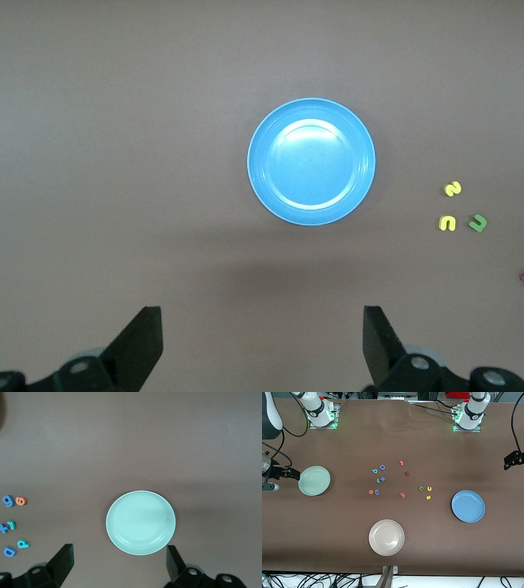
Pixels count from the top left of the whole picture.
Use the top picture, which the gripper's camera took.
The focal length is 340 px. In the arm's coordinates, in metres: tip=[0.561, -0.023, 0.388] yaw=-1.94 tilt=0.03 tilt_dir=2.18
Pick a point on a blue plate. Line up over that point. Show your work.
Blue plate: at (310, 160)
Going straight down, the gripper lands at: (283, 195)
Offset right in the picture: about 0.044 m
Offset up in the picture: about 0.055 m
Picture right, in the arm's axes = (cos(yaw), sin(yaw)) = (cos(-1.94), sin(-1.94)) = (-0.361, -0.933)
Picture up, in the arm's axes = (-sin(yaw), cos(yaw)) = (0.933, -0.361)
Move = offset right * picture right + offset up * picture up = 0.044 * (-0.361, -0.933) + 0.055 * (0.933, -0.361) = (0.035, -0.061) m
Target = tip + move = (0.561, -0.023) + (0.035, -0.061) = (0.596, -0.084) m
Distance to move = sqrt(0.035^2 + (-0.061)^2) = 0.070 m
Lined up to begin with (within 0.02 m)? 0.070 >= 0.02, so no
